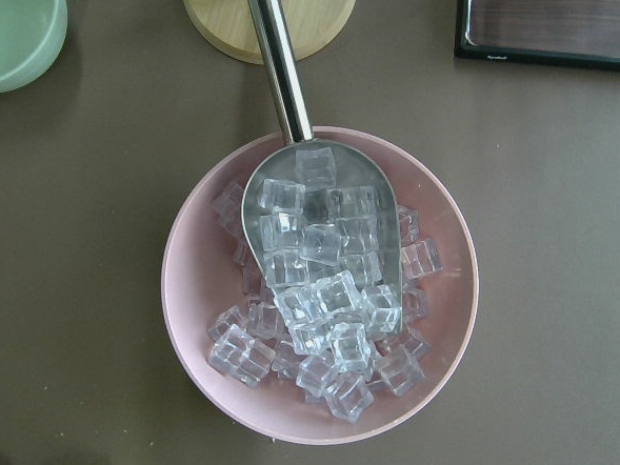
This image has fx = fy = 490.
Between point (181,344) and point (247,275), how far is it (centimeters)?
8.9cm
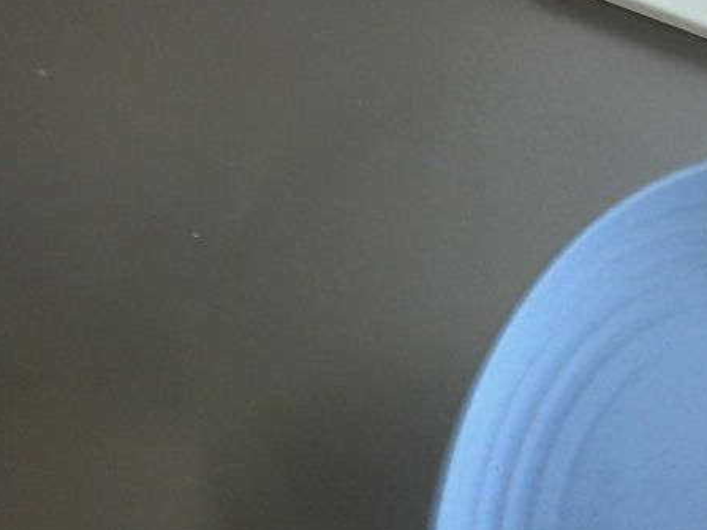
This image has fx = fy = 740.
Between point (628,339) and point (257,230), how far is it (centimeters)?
12.4cm
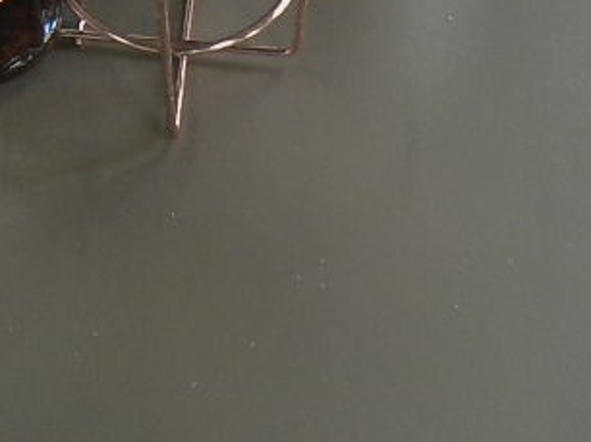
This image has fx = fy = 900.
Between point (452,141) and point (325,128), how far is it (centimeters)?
5.2cm
